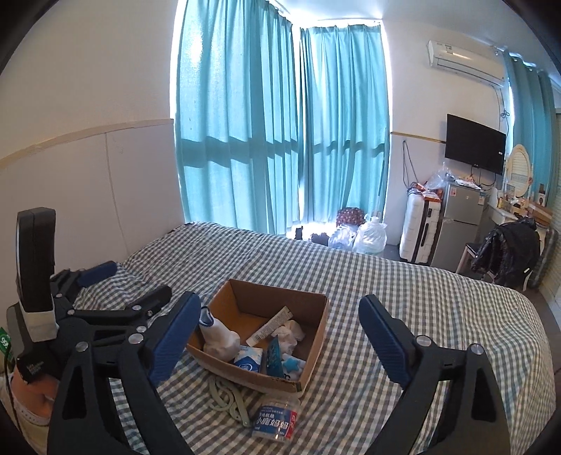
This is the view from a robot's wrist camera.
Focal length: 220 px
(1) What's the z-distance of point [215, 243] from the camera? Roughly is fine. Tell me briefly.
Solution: About 30 inches.
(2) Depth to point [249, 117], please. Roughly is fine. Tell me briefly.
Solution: Maybe 51 inches.
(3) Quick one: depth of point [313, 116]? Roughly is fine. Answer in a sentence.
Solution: It's roughly 79 inches from the lens.
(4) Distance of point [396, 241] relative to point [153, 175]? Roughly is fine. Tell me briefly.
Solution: ~87 inches
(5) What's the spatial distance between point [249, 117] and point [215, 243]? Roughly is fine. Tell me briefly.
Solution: About 39 inches.
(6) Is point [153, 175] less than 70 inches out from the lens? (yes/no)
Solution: yes
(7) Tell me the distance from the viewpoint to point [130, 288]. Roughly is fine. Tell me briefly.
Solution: Close to 21 inches.
